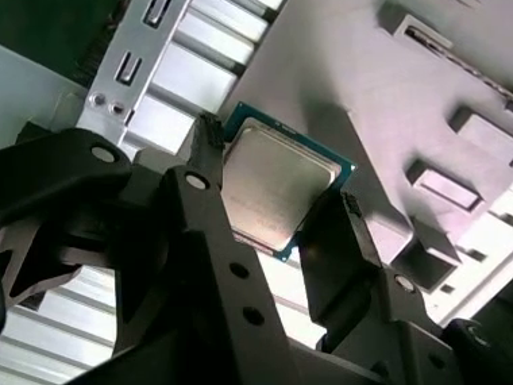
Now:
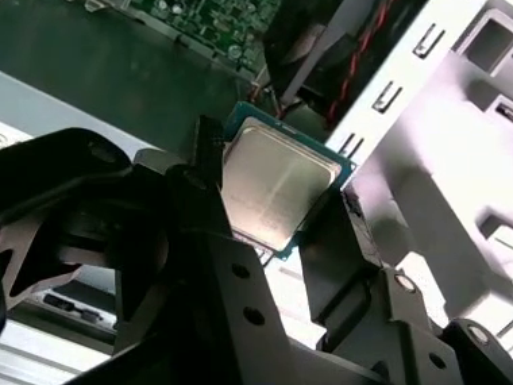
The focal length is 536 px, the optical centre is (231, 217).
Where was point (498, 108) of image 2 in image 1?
[408, 31]
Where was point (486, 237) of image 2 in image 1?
[412, 182]
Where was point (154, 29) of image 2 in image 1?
out of view
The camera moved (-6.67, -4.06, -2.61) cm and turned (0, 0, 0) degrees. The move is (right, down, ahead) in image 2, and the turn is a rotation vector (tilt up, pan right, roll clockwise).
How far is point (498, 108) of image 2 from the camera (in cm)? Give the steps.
Same point in image 1: (408, 31)
Lens distortion: small
Without the rotation = (408, 31) rotated by (0, 0, 0) degrees = (408, 31)
Shift in x = 408 − 498 = -90 px
Pixels from centre = 408 − 231 = 177 px
Depth = (focal length × move right − pixels from centre × move ahead) / shift = (536 × (-6.67) − 177 × (-2.61)) / (-90) = (-3575.12 − (-461.97)) / (-90) = -3113.15 / (-90) = 34.6 cm
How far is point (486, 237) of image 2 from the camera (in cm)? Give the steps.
Same point in image 1: (412, 182)
Lens distortion: small
Without the rotation = (412, 182) rotated by (0, 0, 0) degrees = (412, 182)
Shift in x = 412 − 486 = -74 px
Pixels from centre = 412 − 231 = 181 px
Depth = (focal length × move right − pixels from centre × move ahead) / shift = (536 × (-6.67) − 181 × (-2.61)) / (-74) = (-3575.12 − (-472.41)) / (-74) = -3102.71 / (-74) = 41.9 cm
